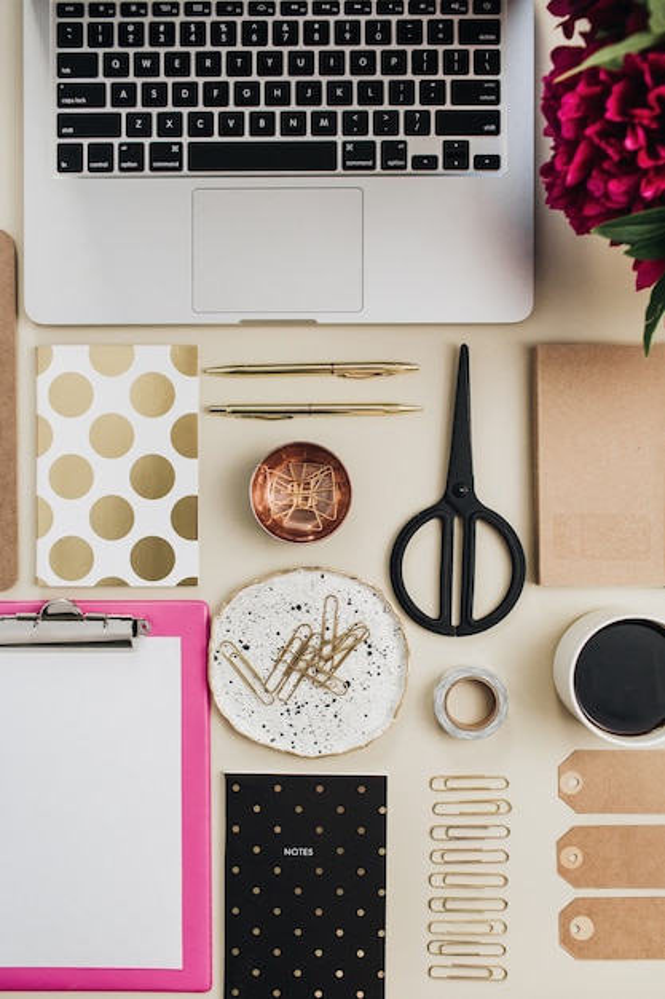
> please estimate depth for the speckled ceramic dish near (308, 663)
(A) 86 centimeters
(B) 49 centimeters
A
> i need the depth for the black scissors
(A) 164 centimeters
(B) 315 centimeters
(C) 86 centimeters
C
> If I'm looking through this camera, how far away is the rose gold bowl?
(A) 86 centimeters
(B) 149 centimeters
A
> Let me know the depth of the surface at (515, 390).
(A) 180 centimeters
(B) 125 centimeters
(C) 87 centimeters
C
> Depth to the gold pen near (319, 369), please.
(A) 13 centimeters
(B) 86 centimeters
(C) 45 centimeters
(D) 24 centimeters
B
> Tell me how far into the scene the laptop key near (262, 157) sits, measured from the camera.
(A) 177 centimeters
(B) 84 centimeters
B
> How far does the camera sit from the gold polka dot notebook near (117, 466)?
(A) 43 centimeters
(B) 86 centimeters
B
